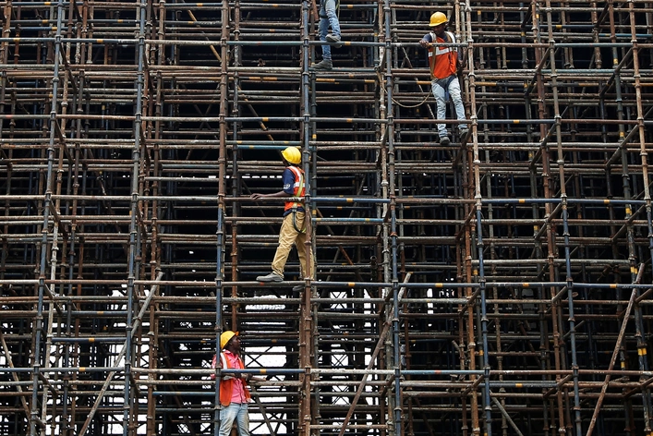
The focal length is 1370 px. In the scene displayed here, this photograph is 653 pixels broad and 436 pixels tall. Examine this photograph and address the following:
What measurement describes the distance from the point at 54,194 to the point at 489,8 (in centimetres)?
961

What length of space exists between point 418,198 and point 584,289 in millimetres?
4592

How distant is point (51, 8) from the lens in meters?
29.2

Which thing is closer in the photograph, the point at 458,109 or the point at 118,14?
the point at 458,109

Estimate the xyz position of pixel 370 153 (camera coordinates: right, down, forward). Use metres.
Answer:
(0.94, -1.36, 28.96)

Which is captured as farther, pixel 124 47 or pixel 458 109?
pixel 124 47

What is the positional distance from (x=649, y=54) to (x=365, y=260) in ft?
25.9

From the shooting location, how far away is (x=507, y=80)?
2786 cm

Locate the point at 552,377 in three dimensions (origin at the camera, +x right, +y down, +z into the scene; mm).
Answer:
(4393, 3093, 26543)

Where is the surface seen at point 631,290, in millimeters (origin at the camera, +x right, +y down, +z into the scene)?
(5890, 1401, 26385)

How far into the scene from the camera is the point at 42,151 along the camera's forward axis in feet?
94.5

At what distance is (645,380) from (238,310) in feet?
26.6

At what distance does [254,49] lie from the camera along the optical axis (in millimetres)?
32371

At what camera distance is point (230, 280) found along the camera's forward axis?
27908mm

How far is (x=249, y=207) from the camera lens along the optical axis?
92.1ft

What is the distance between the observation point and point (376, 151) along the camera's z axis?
28.1 m

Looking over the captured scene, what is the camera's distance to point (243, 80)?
27854 mm

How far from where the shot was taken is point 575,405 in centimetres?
2317

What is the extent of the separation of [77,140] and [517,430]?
9.85 meters

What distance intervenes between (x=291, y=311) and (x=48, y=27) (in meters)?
7.67

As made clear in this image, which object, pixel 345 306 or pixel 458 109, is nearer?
pixel 458 109
